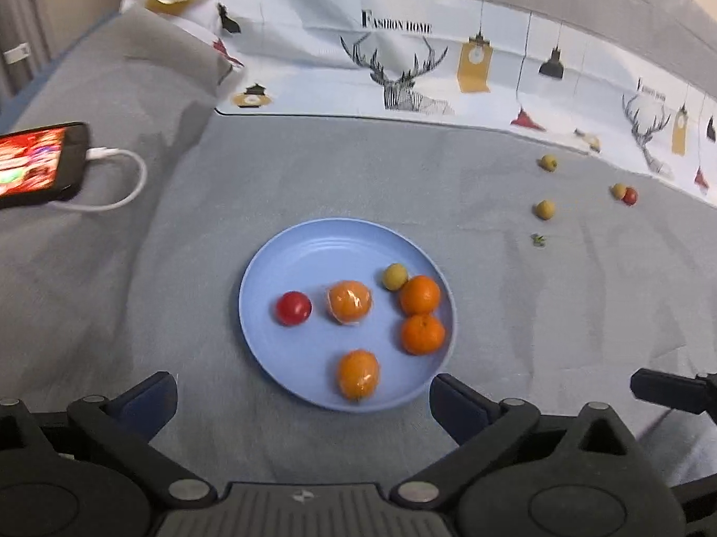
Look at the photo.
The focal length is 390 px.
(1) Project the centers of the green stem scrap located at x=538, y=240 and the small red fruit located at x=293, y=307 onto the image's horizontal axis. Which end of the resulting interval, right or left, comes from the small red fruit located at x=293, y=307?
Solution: left
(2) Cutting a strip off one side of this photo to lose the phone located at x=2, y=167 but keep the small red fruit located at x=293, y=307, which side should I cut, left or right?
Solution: left
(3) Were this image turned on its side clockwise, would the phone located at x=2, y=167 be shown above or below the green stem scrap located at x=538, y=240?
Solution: above
